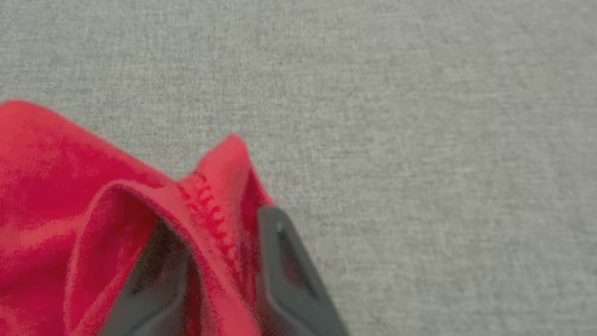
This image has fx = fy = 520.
true distance pixel (418, 253) to pixel (552, 258) (centimetres):
3.6
camera range to pixel (552, 258) (centimetres):
14.8
pixel (108, 79) vs pixel (535, 1) closest:
pixel (108, 79)
pixel (344, 115) vs pixel (418, 253) nearer camera:
pixel (418, 253)
pixel (482, 204) observed depth (centimetres):
15.6
distance camera to pixel (462, 155) (centimetres):
16.6
d(pixel (482, 204), pixel (344, 115)) (centimetres):
5.0
distance pixel (108, 79) to pixel (535, 1) (centimetres):
16.8
